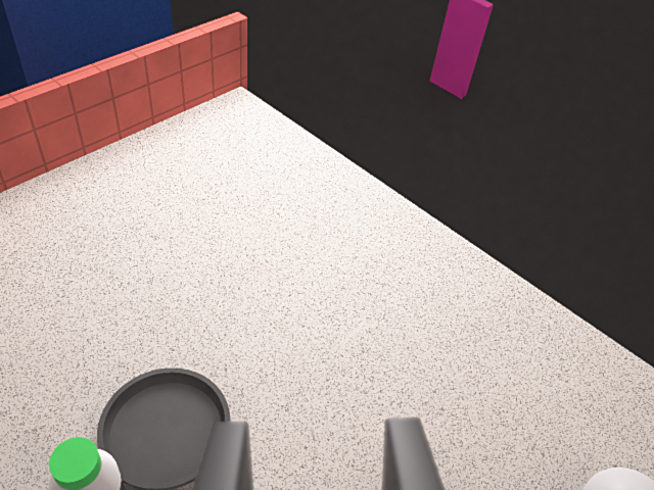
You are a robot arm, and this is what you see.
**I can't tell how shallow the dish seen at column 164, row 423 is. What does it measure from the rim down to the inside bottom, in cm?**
1.2cm.

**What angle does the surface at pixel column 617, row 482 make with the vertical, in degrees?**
54 degrees.

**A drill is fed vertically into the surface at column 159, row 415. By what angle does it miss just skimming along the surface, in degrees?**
90 degrees.

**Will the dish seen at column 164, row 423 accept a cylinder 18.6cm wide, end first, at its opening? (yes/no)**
No.

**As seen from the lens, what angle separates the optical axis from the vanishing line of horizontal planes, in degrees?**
47 degrees.

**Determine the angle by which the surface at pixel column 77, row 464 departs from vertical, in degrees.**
90 degrees.

